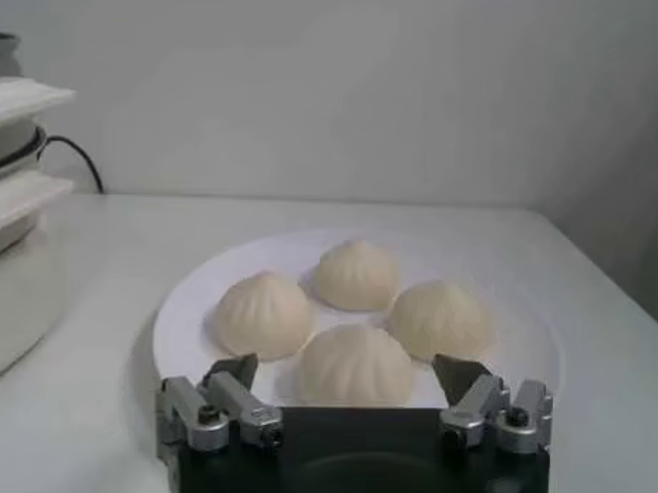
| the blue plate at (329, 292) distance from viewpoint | Can't see any blue plate |
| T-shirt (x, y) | Not found |
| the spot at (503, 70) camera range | 58 cm |
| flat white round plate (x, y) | (185, 313) |
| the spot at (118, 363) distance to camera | 35 cm |
